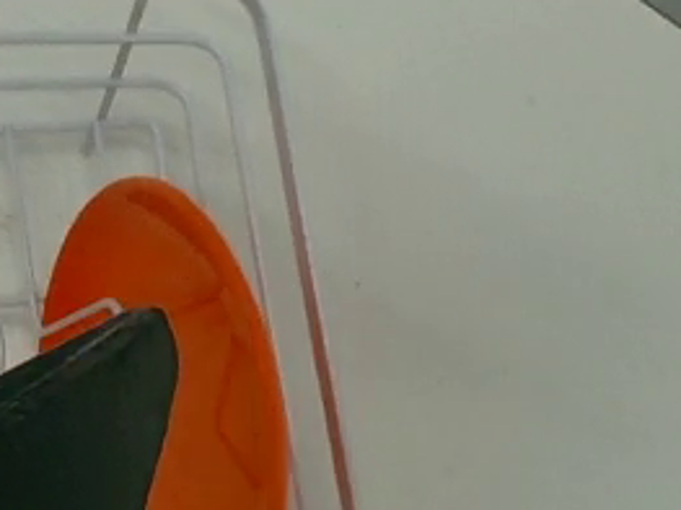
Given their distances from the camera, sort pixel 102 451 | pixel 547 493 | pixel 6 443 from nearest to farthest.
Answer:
pixel 6 443
pixel 102 451
pixel 547 493

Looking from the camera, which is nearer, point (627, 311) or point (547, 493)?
point (547, 493)

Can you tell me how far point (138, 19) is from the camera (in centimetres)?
41.0

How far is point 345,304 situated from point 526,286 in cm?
8.7

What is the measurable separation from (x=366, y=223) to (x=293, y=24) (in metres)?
0.09

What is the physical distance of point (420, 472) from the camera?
418mm

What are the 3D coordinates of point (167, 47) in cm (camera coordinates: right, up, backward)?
(-7.0, 8.5, -42.3)

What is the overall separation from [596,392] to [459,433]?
0.237 ft

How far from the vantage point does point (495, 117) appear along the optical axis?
470 millimetres

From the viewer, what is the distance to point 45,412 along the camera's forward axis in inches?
4.47

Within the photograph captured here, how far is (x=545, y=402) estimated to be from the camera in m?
0.45

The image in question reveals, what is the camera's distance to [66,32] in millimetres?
409

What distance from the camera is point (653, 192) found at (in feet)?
1.62

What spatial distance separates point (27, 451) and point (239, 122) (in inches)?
12.62

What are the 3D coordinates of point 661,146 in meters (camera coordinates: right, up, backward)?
(0.163, 0.055, -0.502)

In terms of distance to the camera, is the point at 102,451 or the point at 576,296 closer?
the point at 102,451

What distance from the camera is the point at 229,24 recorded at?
43.5cm
